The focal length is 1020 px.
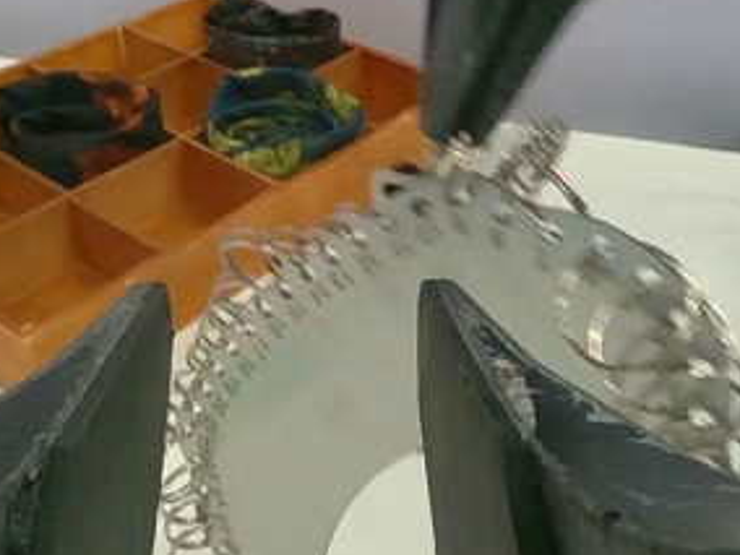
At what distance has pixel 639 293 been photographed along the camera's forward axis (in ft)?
0.593

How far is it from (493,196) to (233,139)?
42.8 cm

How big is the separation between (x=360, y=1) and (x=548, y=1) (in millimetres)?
635

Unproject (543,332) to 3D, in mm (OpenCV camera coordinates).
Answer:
(32, 10, 192)

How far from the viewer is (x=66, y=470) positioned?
0.273ft

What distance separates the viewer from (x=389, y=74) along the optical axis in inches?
27.38

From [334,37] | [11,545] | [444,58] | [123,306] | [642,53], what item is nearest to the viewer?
[11,545]

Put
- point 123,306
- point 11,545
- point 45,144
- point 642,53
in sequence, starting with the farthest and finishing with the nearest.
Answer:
point 642,53 → point 45,144 → point 123,306 → point 11,545

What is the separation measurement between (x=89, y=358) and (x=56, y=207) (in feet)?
1.516

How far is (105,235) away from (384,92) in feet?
0.806

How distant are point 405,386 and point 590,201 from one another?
449 millimetres

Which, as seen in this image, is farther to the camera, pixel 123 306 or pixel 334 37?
pixel 334 37

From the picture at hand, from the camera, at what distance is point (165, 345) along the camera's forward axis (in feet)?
0.426

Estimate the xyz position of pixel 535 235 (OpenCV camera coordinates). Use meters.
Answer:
(0.030, -0.008, 0.187)

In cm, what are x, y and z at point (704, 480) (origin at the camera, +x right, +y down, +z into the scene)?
(2.6, 1.6, 8.3)

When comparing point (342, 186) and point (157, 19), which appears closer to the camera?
point (342, 186)

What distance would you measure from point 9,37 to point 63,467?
0.870m

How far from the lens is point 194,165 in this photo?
23.61 inches

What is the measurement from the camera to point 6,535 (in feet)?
0.222

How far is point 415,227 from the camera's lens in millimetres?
193

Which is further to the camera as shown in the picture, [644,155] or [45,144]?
[644,155]

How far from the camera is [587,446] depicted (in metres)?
0.089

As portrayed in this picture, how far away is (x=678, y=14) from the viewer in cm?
71.4
